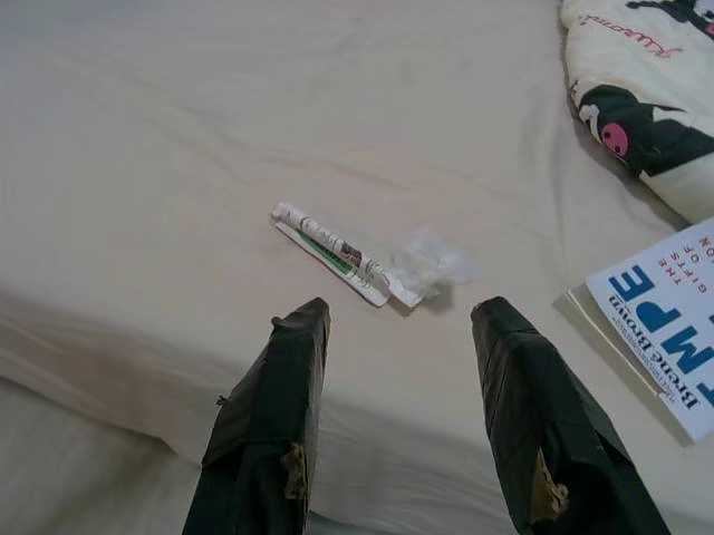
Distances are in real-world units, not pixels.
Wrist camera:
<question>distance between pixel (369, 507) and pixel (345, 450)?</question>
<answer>0.109 m</answer>
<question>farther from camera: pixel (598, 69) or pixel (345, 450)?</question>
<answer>pixel (598, 69)</answer>
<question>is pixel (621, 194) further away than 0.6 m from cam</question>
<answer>no</answer>
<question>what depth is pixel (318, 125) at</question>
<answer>0.551 m</answer>
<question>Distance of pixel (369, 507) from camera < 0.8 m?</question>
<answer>yes</answer>
